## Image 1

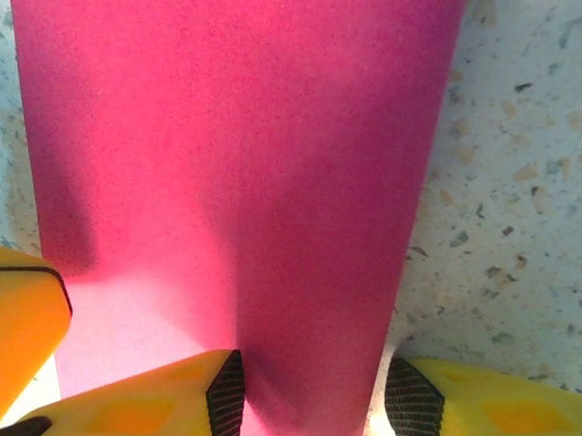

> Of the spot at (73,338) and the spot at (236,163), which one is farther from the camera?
Farther: the spot at (73,338)
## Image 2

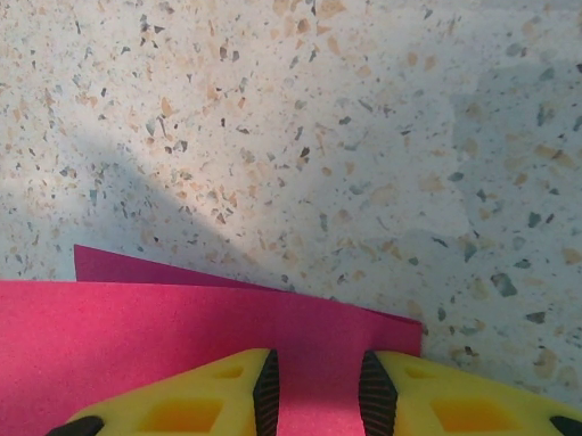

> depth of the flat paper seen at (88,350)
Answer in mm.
Estimated at 122 mm.
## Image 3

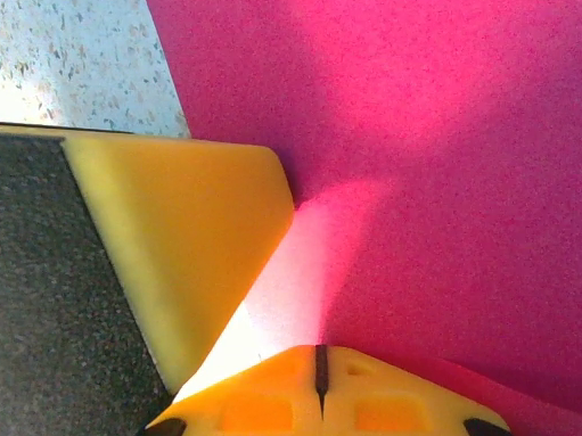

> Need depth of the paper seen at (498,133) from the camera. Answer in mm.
Estimated at 60 mm.
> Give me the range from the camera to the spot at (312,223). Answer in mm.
Around 87 mm.
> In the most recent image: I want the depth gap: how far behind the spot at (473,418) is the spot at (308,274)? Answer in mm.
Around 30 mm deeper.
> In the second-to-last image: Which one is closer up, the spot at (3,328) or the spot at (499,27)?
It looks like the spot at (499,27) is nearer.
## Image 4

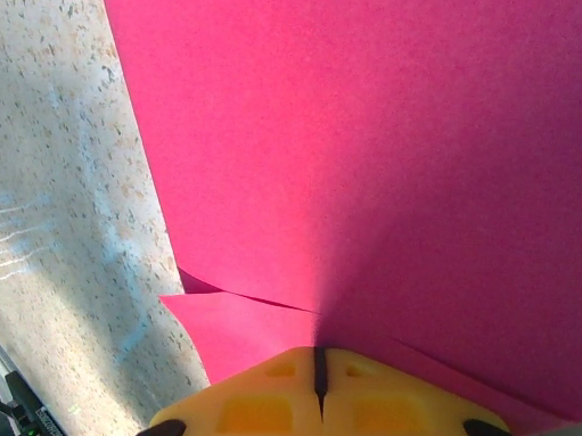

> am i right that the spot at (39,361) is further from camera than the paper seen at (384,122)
yes
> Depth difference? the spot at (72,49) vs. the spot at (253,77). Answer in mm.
The gap is 51 mm.
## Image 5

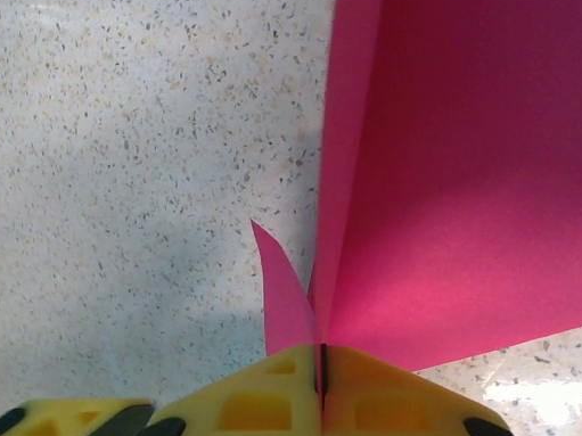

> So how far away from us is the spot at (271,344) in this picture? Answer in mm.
Around 207 mm.
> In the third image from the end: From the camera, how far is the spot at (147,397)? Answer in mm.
It's roughly 58 mm from the lens.
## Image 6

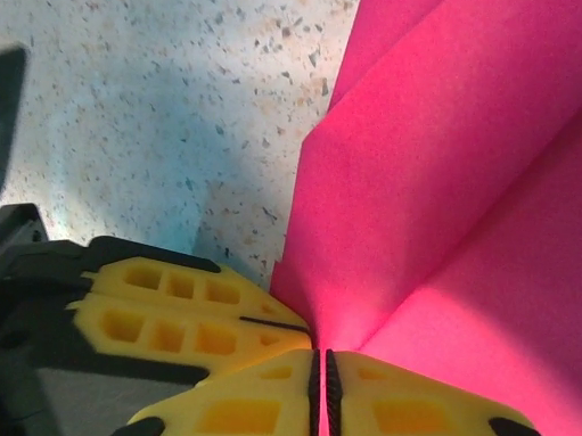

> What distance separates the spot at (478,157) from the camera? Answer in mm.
About 95 mm from the camera.
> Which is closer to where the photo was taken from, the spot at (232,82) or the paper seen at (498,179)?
The paper seen at (498,179) sits closer.
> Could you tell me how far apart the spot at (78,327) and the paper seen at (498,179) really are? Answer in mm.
That's roughly 103 mm.
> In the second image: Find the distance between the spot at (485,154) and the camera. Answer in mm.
About 75 mm.
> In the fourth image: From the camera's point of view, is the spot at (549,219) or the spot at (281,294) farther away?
The spot at (281,294).
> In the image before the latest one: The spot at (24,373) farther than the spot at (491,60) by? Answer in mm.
279 mm behind.
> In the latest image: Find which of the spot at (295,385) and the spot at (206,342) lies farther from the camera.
The spot at (206,342), by depth.
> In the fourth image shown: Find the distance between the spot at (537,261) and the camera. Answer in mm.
Around 55 mm.
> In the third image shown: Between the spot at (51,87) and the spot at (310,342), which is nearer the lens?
The spot at (310,342) is nearer the lens.
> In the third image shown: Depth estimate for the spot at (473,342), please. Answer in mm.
Maybe 72 mm.
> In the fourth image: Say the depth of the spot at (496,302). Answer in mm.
Its depth is about 61 mm.
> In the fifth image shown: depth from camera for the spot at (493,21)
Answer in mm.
Its depth is about 114 mm.
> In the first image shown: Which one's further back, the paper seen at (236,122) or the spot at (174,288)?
Looks like the spot at (174,288).
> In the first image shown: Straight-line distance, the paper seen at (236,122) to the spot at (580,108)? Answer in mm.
Somewhere around 55 mm.
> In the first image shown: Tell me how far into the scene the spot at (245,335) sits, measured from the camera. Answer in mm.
That's 97 mm.
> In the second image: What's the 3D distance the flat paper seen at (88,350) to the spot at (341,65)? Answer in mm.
About 98 mm, straight-line.
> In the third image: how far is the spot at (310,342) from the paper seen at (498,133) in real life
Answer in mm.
They're about 59 mm apart.
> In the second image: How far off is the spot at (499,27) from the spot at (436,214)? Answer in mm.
33 mm or so.
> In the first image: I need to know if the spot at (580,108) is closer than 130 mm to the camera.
yes
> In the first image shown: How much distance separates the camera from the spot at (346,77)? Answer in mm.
That's 69 mm.
